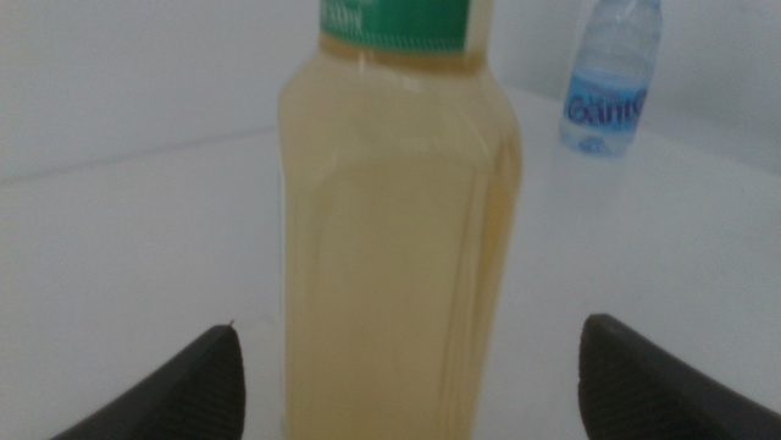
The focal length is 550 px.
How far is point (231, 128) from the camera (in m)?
0.442
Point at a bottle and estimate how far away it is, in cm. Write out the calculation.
Position in the image: (616, 54)
Endpoints: (574, 64), (648, 83)
Size in the image = sqrt((648 - 574)^2 + (83 - 64)^2) = 76 px
Actual size ≈ 6.2 cm
Depth = focal length * actual size / size in the image = 550 * 6.2 / 76 = 44.9 cm
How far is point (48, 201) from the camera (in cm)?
32.6
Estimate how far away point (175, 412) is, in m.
0.086
